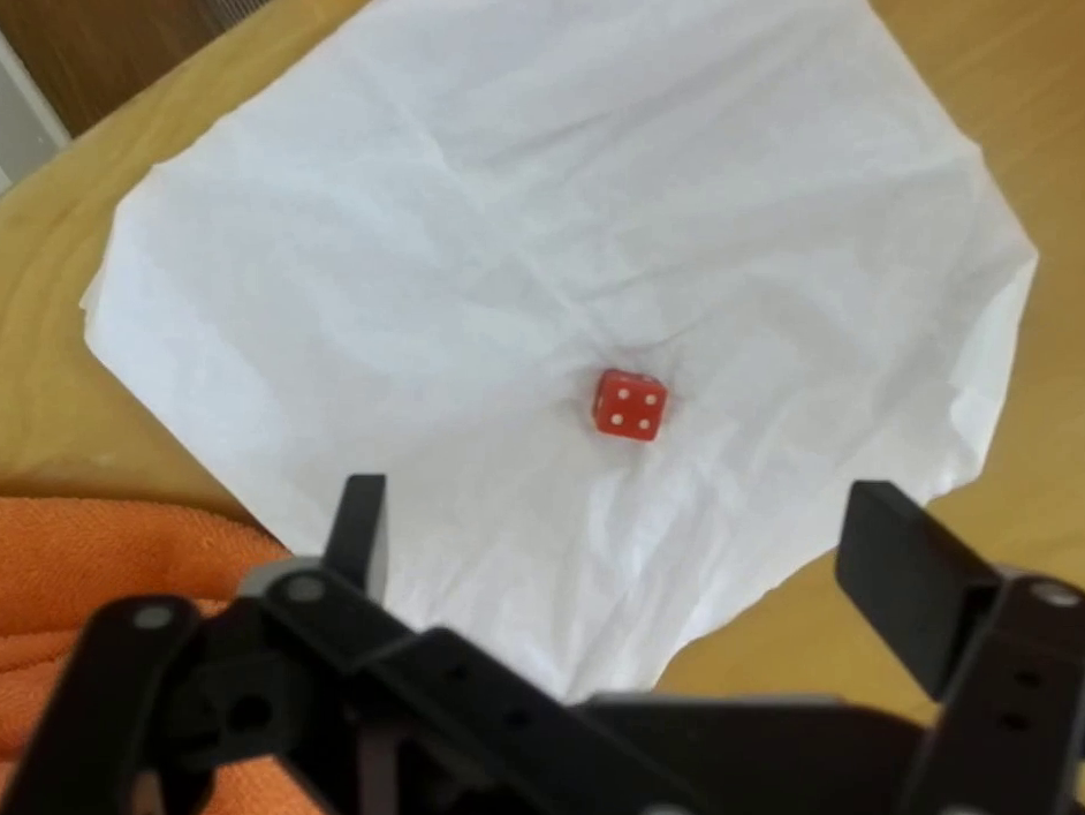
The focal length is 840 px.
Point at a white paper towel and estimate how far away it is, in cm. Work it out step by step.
Position in the image: (543, 191)
Opposite edges: (281, 538), (906, 62)
Size in pixels = sqrt((906 - 281)**2 + (538 - 62)**2) = 786 px
Physical size ~ 20.4 cm
Depth = focal length * physical size / size in pixels = 840 * 20.4 / 786 = 21.8 cm
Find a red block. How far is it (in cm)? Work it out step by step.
Position in the image: (629, 393)
Opposite edges: (596, 398), (662, 411)
Size in pixels = sqrt((662 - 596)**2 + (411 - 398)**2) = 67 px
Physical size ~ 1.8 cm
Depth = focal length * physical size / size in pixels = 840 * 1.8 / 67 = 22.6 cm
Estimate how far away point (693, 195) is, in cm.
21.7
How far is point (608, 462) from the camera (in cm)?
23.4
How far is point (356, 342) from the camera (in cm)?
22.8
